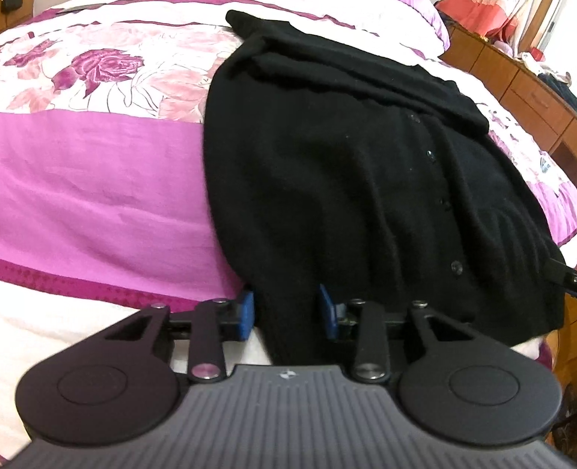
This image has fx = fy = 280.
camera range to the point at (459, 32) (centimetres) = 146.0
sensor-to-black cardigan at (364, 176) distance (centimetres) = 18.6
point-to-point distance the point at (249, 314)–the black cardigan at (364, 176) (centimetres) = 12.7
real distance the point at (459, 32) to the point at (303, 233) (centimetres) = 247.1
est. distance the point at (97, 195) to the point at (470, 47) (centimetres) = 239.7
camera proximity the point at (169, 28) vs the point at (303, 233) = point at (303, 233)
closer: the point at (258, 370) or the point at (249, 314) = point at (258, 370)
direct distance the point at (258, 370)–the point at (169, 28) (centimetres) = 41.1
